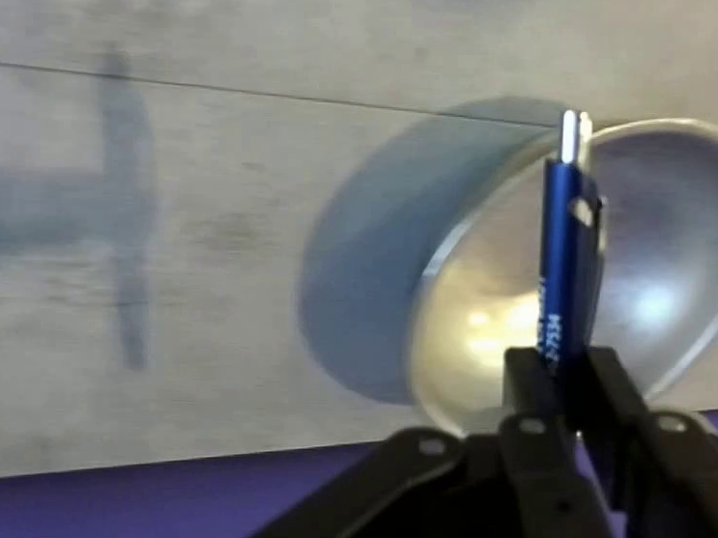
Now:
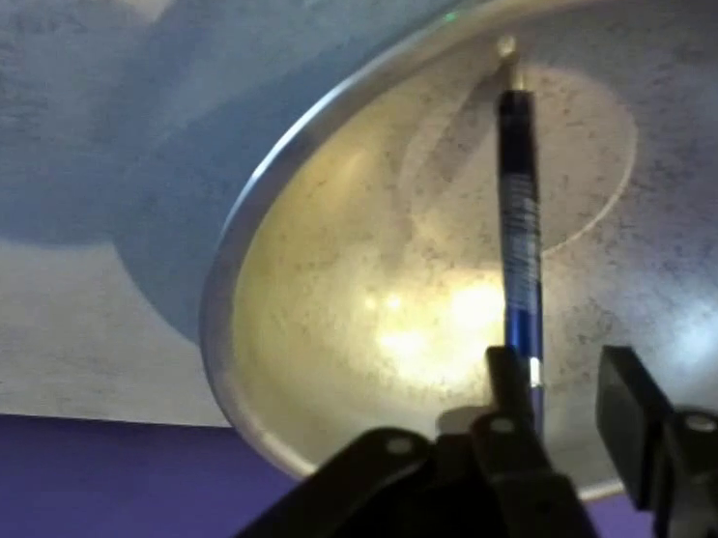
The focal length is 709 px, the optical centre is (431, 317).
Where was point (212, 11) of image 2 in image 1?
[367, 177]
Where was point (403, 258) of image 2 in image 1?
[473, 297]
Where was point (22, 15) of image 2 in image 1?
[272, 198]
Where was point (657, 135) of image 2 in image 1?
[609, 198]
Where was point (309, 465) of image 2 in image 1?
[454, 424]
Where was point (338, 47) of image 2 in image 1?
[431, 183]
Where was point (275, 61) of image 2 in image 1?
[398, 196]
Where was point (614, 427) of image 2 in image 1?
on the gripper
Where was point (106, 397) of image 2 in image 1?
[282, 432]
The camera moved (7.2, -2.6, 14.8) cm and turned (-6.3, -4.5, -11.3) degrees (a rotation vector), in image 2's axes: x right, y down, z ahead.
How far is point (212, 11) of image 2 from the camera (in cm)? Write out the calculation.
In image 1: (367, 177)
Lens distortion: small
With the camera's turn undone = (367, 177) rotated by (6.3, 4.5, 11.3) degrees = (459, 90)
Shift in x = 459 - 212 = 247 px
Pixels from centre = 459 - 431 = 28 px
Depth = (focal length × move right - pixels from centre × move ahead) / shift = (709 × 7.2 - 28 × 14.8) / 247 = (5104.8 - 414.4) / 247 = 4690.4 / 247 = 19.0 cm
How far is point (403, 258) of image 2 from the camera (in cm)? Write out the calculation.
In image 1: (473, 297)
Lens distortion: small
With the camera's turn undone = (473, 297) rotated by (6.3, 4.5, 11.3) degrees = (540, 233)
Shift in x = 540 - 403 = 137 px
Pixels from centre = 540 - 431 = 109 px
Depth = (focal length × move right - pixels from centre × move ahead) / shift = (709 × 7.2 - 109 × 14.8) / 137 = (5104.8 - 1613.2) / 137 = 3491.6 / 137 = 25.5 cm
